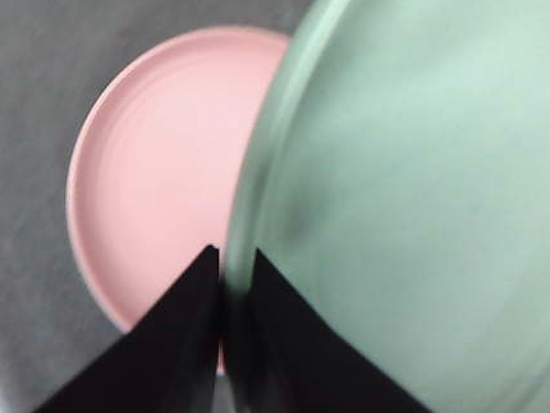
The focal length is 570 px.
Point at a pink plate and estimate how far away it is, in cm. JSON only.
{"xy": [164, 133], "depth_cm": 35.8}
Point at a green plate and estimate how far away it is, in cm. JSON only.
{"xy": [431, 186], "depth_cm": 17.1}
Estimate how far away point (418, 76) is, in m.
0.156
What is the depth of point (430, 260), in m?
0.177
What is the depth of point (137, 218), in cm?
34.7
